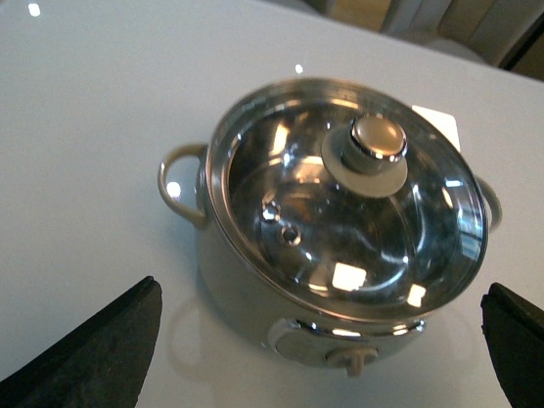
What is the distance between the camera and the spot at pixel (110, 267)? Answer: 38.7 centimeters.
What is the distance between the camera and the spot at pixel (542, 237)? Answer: 52.9 centimeters.
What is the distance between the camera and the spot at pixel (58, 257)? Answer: 38.4 centimeters.
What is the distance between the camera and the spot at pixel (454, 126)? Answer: 62.7 centimeters.
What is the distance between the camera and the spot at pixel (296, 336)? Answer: 28.2 centimeters.
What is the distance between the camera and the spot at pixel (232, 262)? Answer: 28.4 centimeters.
